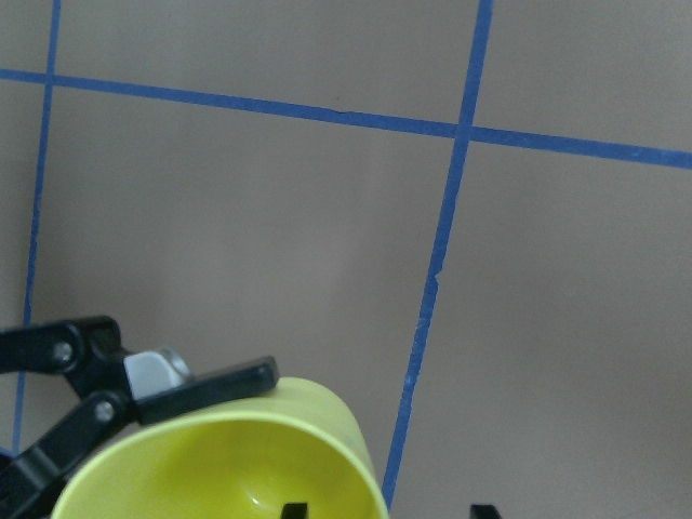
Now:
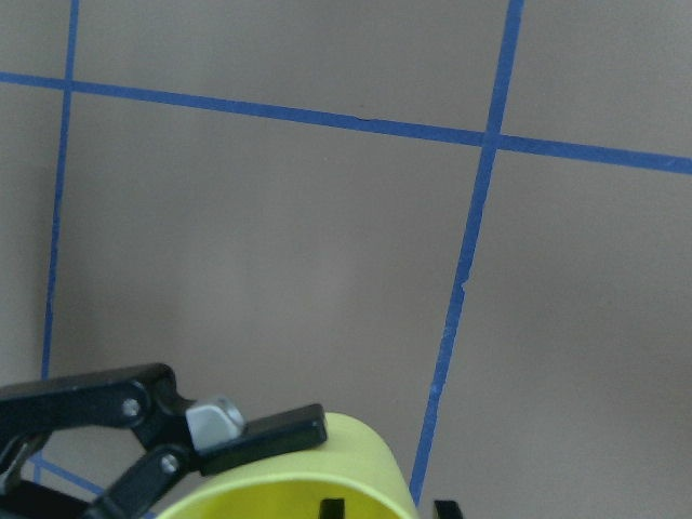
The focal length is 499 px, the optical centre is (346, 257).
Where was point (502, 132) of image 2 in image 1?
[474, 124]
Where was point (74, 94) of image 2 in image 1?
[55, 88]
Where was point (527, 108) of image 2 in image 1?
[498, 100]
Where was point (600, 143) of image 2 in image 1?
[570, 134]
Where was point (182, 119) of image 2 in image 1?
[161, 112]
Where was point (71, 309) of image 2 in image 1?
[50, 303]
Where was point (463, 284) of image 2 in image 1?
[436, 276]
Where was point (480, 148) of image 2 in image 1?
[453, 140]
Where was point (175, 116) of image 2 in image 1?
[155, 109]
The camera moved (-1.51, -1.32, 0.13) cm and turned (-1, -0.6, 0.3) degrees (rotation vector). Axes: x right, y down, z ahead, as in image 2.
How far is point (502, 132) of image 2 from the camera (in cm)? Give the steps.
In image 1: (474, 124)
Lens distortion: small
With the camera's turn undone = (474, 124) rotated by (1, 0.6, -0.3) degrees = (479, 114)
Disparity in x = 479 - 502 = -23 px
Pixels from centre = 479 - 346 = 133 px
Depth = (focal length * move right - pixels from centre * move ahead) / disparity = (499 * (-1.51) - 133 * 0.13) / (-23) = (-753.49 - 17.29) / (-23) = -770.78 / (-23) = 33.5 cm
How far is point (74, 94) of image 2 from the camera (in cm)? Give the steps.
In image 1: (55, 88)
Lens distortion: small
With the camera's turn undone = (55, 88) rotated by (1, 0.6, -0.3) degrees = (59, 81)
Disparity in x = 59 - 74 = -15 px
Pixels from centre = 59 - 346 = -287 px
Depth = (focal length * move right - pixels from centre * move ahead) / disparity = (499 * (-1.51) - (-287) * 0.13) / (-15) = (-753.49 - (-37.31)) / (-15) = -716.18 / (-15) = 47.7 cm
